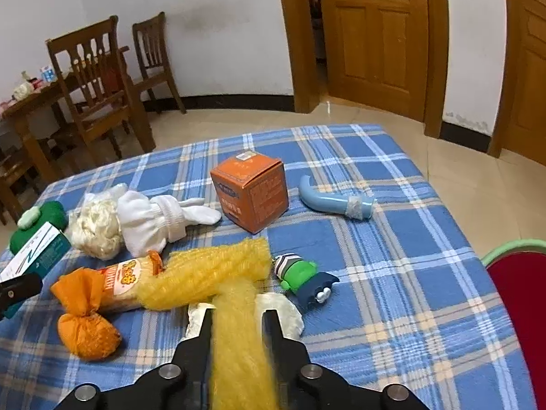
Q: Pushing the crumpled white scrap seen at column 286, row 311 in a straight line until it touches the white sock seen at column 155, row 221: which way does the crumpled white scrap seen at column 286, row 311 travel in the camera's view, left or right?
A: left
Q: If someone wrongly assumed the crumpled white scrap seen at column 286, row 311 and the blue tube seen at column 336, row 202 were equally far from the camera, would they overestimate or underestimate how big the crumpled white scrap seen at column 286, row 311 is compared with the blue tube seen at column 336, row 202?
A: overestimate
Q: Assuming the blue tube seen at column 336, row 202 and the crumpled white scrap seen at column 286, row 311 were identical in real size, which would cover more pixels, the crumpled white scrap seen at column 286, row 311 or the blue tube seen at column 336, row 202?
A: the crumpled white scrap
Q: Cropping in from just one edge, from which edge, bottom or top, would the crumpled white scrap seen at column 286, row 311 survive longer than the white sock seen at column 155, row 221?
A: top
